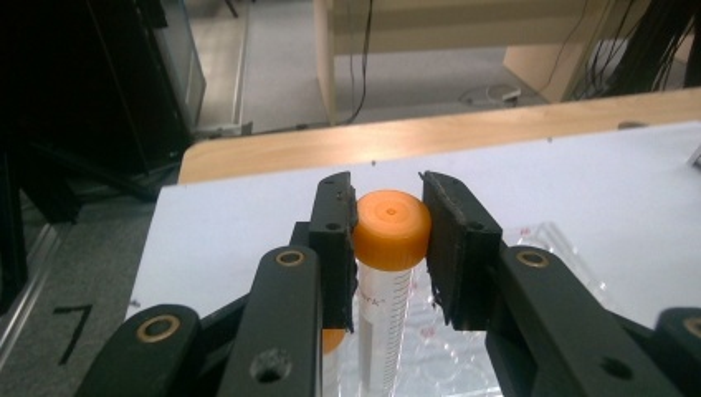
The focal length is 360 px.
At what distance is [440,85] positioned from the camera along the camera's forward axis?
2.056 metres

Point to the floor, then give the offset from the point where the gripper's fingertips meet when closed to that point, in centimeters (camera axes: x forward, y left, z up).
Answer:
(71,318), offset (84.4, 75.7, -32.1)

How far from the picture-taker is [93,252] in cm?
111.9

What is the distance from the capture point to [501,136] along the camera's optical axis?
0.434m

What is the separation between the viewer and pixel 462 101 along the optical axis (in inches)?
75.04

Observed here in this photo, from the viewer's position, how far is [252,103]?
1.887 meters

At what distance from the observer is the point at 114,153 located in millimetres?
1216

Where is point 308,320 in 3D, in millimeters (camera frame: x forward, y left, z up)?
(56, 7, -19)

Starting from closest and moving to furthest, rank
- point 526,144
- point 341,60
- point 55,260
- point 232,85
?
point 526,144
point 55,260
point 341,60
point 232,85

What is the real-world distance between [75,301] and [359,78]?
140.1 centimetres

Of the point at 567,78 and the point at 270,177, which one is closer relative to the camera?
the point at 270,177

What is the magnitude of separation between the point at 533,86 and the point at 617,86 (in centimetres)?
65.8

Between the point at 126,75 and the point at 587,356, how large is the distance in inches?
54.13

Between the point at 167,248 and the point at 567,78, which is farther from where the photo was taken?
the point at 567,78

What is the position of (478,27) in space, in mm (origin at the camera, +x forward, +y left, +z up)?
(1451, -522, 695)

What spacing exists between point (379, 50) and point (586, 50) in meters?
0.900

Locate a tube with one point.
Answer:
[381, 293]

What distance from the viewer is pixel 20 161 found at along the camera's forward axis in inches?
41.37

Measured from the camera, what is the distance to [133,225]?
1207 millimetres
